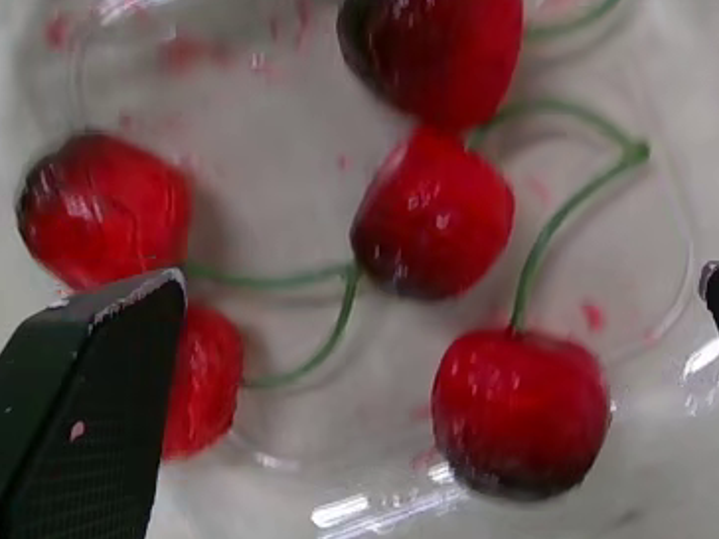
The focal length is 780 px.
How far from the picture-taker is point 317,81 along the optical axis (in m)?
0.14

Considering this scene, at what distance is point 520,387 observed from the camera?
130 mm

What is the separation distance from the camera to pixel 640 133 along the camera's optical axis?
135 mm

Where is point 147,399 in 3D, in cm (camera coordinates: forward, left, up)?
(8.8, 2.4, -1.4)

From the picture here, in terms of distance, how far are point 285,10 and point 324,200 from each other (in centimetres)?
3.5

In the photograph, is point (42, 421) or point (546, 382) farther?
point (546, 382)

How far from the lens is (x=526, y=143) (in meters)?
0.14

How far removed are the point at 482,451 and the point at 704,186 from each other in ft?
0.20

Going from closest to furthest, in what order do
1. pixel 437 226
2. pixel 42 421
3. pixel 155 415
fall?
pixel 42 421 < pixel 155 415 < pixel 437 226

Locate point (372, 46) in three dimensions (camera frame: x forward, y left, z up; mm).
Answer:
(126, -2, 37)

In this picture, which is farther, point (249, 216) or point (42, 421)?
point (249, 216)

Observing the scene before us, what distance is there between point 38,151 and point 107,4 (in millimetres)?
31

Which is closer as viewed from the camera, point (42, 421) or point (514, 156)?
point (42, 421)

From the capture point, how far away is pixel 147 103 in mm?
144

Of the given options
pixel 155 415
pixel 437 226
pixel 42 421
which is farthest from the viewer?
pixel 437 226

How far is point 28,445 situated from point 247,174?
0.09 m

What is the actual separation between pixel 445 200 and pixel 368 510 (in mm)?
64

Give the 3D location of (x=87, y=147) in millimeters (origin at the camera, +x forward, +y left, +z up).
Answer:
(138, 49, 22)

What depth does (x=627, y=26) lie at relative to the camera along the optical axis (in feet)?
0.43

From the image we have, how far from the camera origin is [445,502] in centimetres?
15.0

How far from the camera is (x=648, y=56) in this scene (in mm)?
133

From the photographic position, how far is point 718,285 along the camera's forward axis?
100 mm
